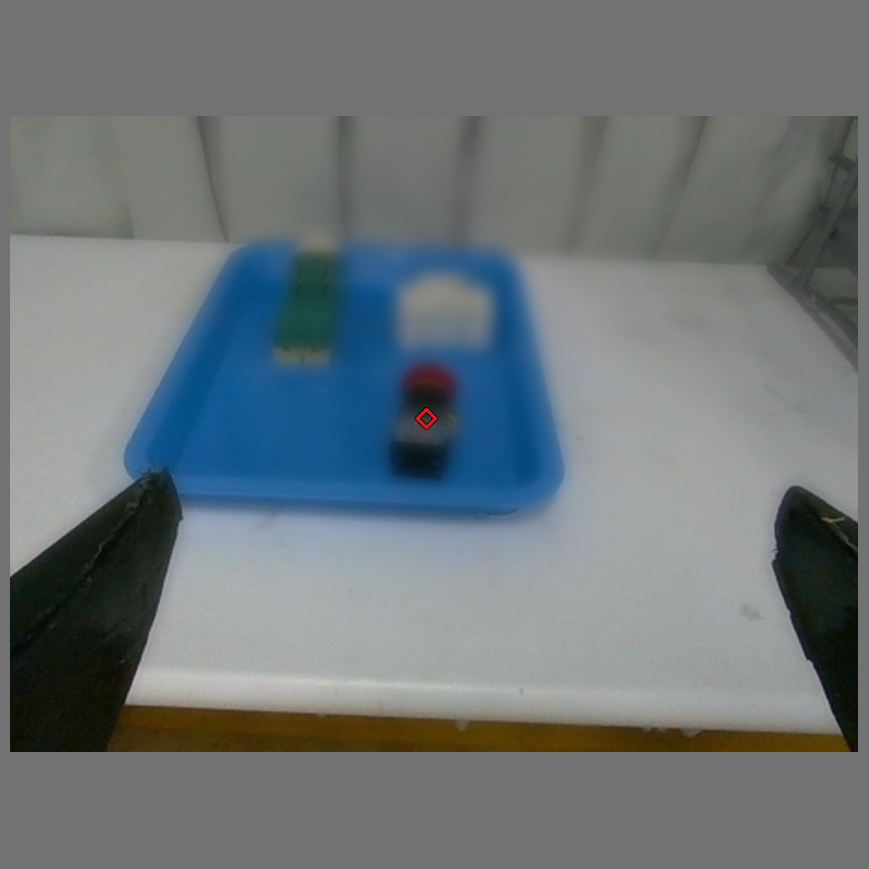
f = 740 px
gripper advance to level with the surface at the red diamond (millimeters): 302
